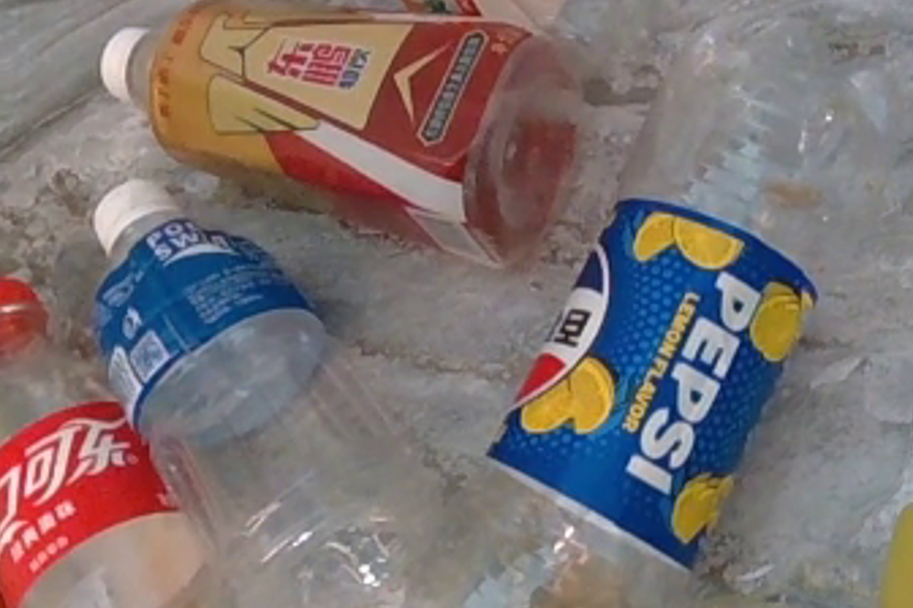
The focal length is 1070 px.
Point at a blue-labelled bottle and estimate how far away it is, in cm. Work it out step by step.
Location: (550, 595)
Edges: (523, 385), (731, 478)
Size in the image = √((731 − 523)² + (478 − 385)²) = 228 px
Real size ≈ 5.3 cm
Distance = focal length × real size / size in the image = 1070 × 5.3 / 228 = 24.9 cm
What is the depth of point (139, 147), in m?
0.45
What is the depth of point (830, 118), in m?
0.32
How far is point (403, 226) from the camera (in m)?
0.34
